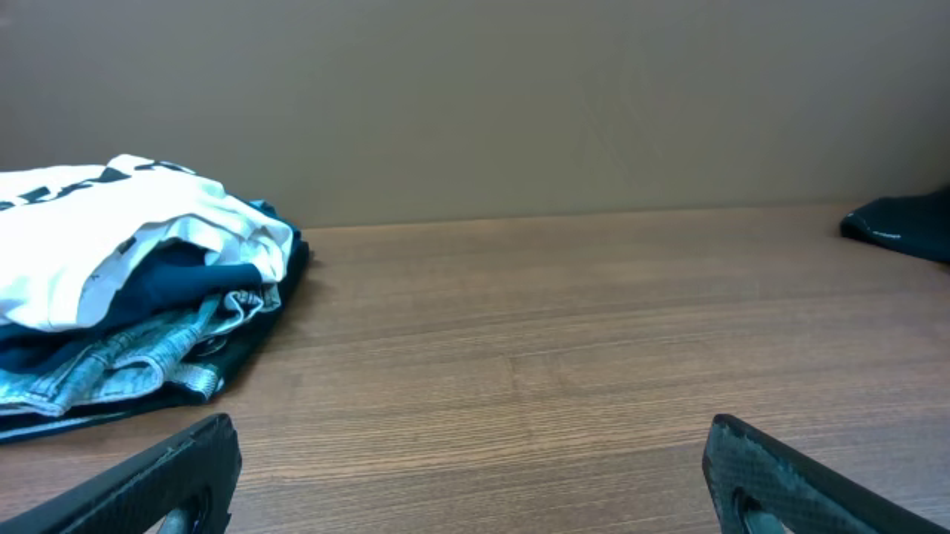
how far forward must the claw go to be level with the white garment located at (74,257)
about 19.5 centimetres
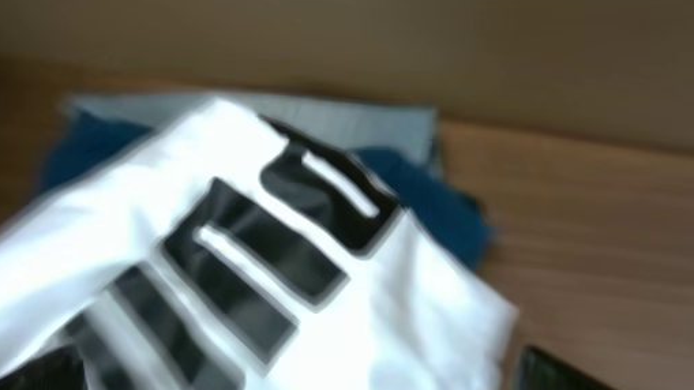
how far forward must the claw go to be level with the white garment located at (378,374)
about 6.4 centimetres
